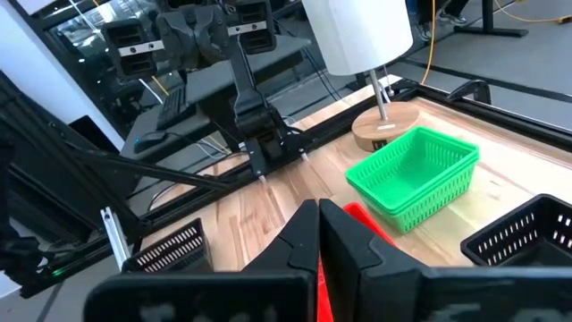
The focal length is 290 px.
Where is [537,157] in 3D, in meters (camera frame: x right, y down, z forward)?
(0.358, -0.004, 0.412)

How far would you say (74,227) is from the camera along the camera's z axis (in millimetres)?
2497

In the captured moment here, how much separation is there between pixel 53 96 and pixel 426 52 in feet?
12.532

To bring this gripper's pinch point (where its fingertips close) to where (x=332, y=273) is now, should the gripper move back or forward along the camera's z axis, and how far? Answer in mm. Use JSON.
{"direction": "back", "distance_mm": 28}

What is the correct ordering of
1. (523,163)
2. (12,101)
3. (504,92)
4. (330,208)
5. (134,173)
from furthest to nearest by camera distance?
(504,92)
(134,173)
(12,101)
(523,163)
(330,208)

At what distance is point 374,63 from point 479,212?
267 millimetres

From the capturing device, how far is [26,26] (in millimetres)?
2652

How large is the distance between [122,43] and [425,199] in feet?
1.325

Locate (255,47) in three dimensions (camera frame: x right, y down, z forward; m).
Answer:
(-0.045, -0.145, 0.369)

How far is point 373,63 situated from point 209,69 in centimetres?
92.9

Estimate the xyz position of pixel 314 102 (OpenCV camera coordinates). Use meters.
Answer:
(0.248, -0.605, 2.998)

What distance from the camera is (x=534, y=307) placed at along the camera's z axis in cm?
3.4

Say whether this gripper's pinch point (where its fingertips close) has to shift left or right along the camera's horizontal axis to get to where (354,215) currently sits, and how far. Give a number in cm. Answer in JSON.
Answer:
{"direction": "right", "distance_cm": 7.5}

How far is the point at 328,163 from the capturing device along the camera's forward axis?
60.6 cm

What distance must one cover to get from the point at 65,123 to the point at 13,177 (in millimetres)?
966

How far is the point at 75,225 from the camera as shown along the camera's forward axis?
2.506 m

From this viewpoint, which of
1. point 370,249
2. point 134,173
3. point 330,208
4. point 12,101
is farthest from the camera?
point 134,173

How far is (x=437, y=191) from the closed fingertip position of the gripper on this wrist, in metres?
0.327

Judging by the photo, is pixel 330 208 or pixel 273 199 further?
pixel 273 199

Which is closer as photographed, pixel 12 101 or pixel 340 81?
pixel 12 101

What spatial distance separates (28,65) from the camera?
2679 millimetres

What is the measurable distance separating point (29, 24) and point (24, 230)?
6.254 feet

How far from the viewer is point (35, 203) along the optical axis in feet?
7.417

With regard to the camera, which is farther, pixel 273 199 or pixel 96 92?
pixel 96 92

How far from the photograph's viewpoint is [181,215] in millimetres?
652

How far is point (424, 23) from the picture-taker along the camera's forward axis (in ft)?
9.844

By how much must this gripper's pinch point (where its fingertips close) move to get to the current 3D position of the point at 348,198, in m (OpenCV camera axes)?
(0.090, 0.047, 0.391)
